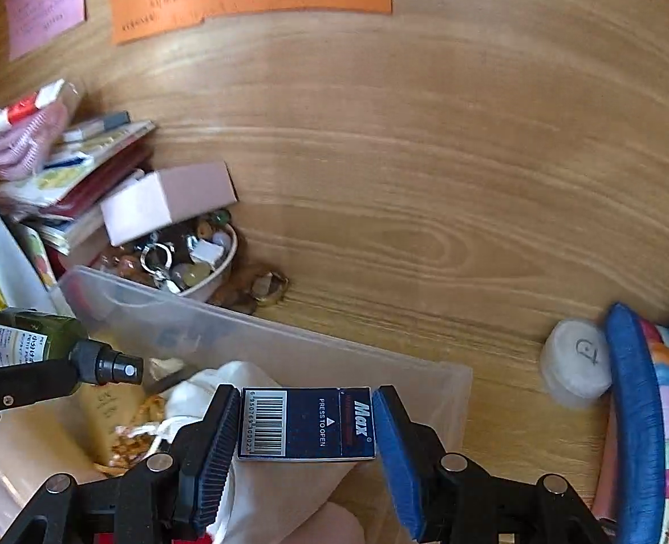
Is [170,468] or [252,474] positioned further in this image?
[252,474]

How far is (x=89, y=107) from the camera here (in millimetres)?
239

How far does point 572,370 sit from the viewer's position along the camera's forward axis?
20.0cm

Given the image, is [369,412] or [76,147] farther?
[76,147]

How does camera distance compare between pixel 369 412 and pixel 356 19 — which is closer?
pixel 369 412

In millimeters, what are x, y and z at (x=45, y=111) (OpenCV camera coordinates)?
(-210, -130, 176)

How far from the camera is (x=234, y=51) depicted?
19.1 centimetres

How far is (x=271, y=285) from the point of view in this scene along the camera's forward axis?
0.28 m

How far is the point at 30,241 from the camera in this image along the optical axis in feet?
0.62

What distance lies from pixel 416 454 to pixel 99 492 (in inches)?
3.16

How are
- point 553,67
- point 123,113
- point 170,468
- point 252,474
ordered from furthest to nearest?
point 123,113
point 553,67
point 252,474
point 170,468

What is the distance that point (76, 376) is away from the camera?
4.96 inches

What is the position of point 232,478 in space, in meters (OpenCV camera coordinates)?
(-0.033, 0.069, 0.100)

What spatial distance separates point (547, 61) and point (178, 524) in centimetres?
24.4

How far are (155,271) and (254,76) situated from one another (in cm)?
14.7

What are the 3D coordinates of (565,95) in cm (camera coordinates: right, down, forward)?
(13.2, -10.3, 15.0)

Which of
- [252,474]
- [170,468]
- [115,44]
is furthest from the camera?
[115,44]

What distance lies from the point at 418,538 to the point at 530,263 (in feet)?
0.69

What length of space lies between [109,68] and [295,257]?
0.23 metres

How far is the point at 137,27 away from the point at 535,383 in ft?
1.30

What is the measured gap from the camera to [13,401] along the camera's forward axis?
9.3cm

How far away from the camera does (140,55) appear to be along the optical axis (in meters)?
0.20

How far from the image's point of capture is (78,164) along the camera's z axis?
188mm
